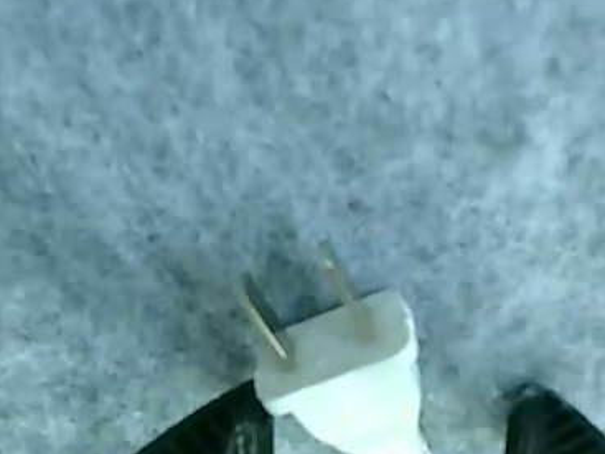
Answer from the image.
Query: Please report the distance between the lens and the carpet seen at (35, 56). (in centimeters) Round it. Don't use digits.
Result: ten centimetres
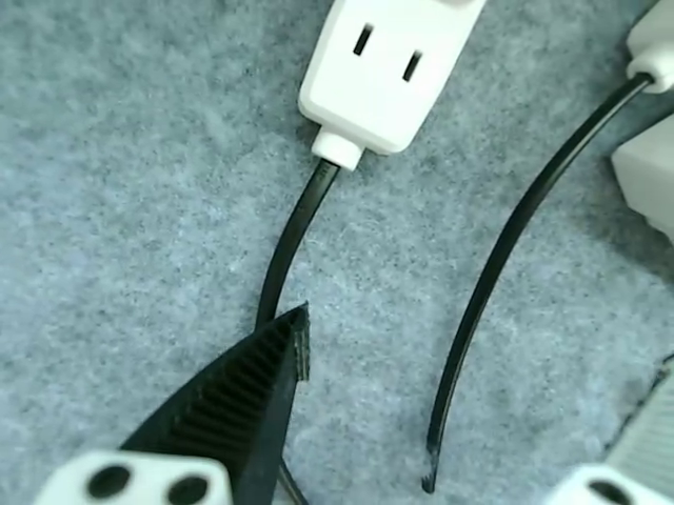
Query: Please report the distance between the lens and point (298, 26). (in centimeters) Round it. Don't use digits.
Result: twelve centimetres
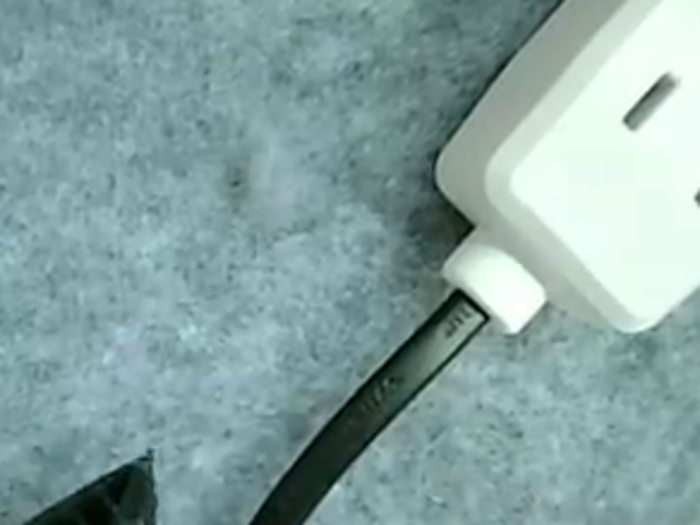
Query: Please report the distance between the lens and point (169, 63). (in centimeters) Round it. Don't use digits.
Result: twelve centimetres
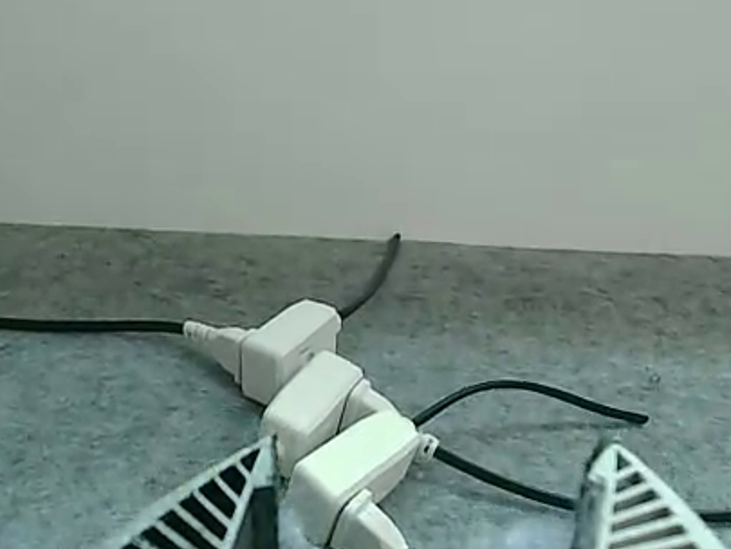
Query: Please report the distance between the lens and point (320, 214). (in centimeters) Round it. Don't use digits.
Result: forty-eight centimetres
